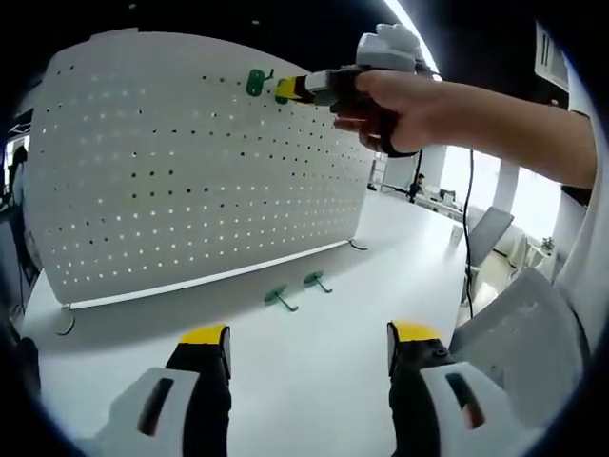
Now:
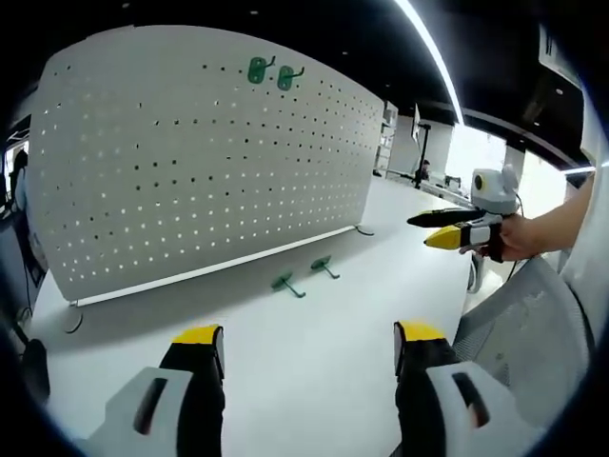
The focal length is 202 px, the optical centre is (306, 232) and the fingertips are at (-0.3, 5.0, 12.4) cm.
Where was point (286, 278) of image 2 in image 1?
[279, 292]
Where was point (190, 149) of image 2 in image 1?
[187, 159]
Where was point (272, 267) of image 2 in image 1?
[265, 280]
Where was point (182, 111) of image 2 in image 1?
[180, 121]
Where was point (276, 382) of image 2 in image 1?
[269, 393]
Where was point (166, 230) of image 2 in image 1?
[160, 240]
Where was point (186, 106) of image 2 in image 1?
[185, 115]
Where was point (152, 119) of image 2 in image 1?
[151, 127]
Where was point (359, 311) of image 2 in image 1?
[352, 325]
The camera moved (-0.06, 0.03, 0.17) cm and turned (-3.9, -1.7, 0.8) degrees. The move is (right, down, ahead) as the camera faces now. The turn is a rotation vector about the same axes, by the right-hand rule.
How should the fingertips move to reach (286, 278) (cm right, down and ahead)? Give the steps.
In image 1: (279, 292)
Lens distortion: small
Corrected for the turn = (279, 292) rotated by (3.9, 1.7, -0.8) degrees = (286, 277)
Disparity in y = 277 − 278 = -1 px, too small to triangulate
Depth by eye ≈ 31.1 cm
Right of the camera ≈ -3.3 cm
Down from the camera ≈ 7.3 cm
From the fingertips = (right, down, depth) − fingertips = (-3.3, 7.3, 31.1) − (-0.3, 5.0, 12.4) = (-3.0, 2.3, 18.7) cm
Is that point where the fingertips would close? no
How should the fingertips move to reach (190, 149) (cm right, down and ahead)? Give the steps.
In image 1: (187, 159)
Lens distortion: too large to triangulate
Depth by eye ≈ 20.9 cm
Right of the camera ≈ -14.7 cm
Down from the camera ≈ -10.6 cm
From the fingertips = (right, down, depth) − fingertips = (-14.7, -10.6, 20.9) − (-0.3, 5.0, 12.4) = (-14.4, -15.6, 8.5) cm
Is that point where the fingertips would close? no
